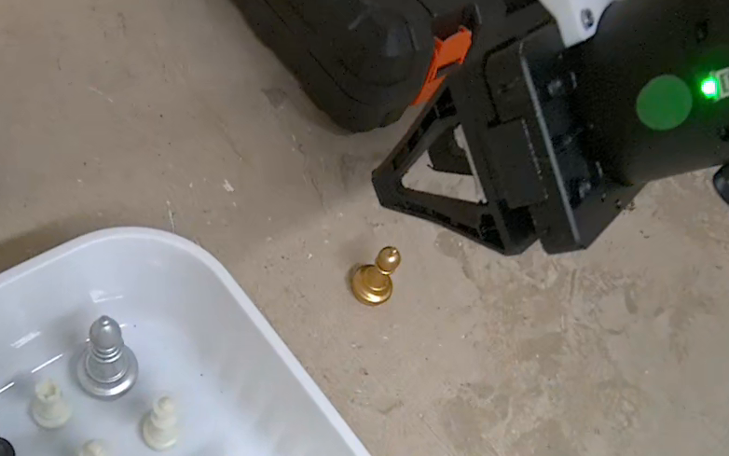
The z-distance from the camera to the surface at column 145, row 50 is 44 centimeters.
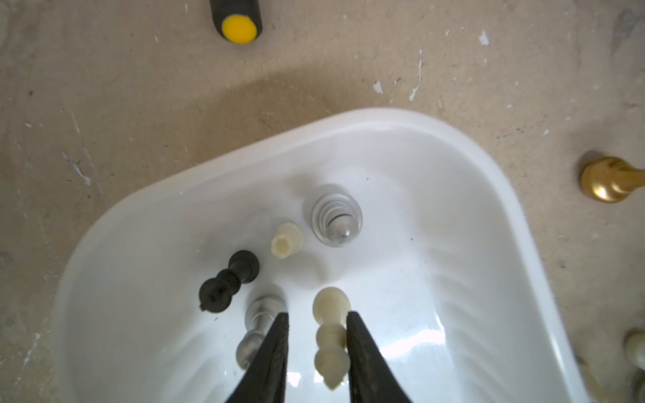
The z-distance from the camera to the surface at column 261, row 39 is 14 centimeters.
